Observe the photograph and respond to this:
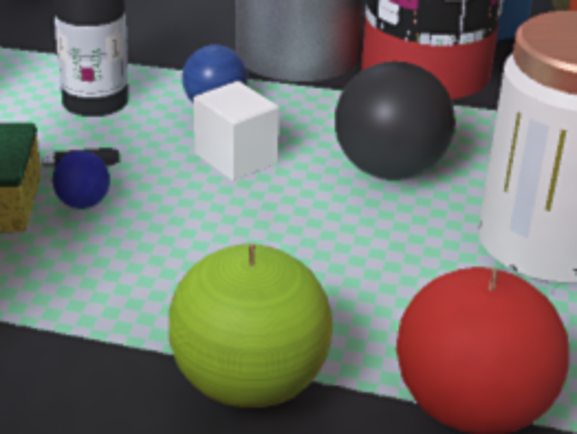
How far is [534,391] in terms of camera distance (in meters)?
0.46

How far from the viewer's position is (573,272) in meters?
0.57

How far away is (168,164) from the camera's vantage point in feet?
2.15

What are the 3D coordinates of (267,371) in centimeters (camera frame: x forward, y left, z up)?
(45.8, 0.9, -6.3)

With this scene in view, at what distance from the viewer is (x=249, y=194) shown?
24.91 inches

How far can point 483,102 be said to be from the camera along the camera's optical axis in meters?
0.73

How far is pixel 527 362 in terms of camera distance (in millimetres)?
452

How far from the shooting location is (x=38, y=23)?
81.1cm

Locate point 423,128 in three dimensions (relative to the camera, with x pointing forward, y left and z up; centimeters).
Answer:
(60.9, -7.4, 4.8)

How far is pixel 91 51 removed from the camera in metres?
0.67
